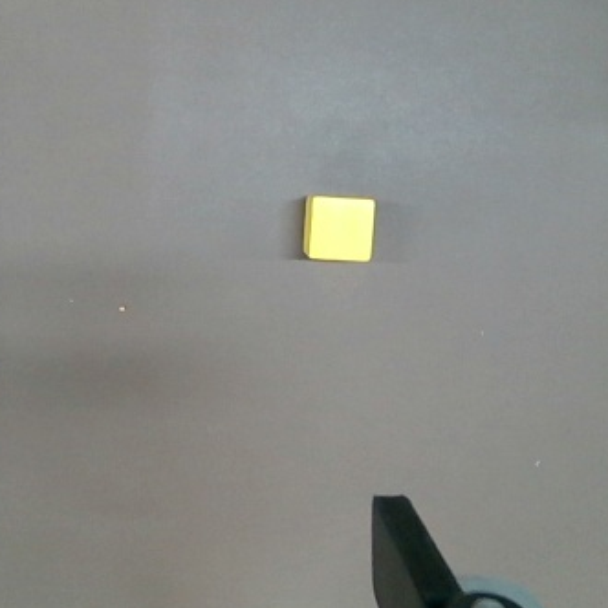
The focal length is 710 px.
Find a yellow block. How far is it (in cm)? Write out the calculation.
Position in the image: (339, 222)
Endpoints: (304, 227), (372, 230)
Apparent size = sqrt((372 - 304)^2 + (230 - 227)^2) = 68 px
True size ≈ 5.3 cm
Distance = focal length * true size / apparent size = 710 * 5.3 / 68 = 55.3 cm
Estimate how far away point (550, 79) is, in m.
0.594
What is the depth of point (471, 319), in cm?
61.7
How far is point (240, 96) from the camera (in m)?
0.603
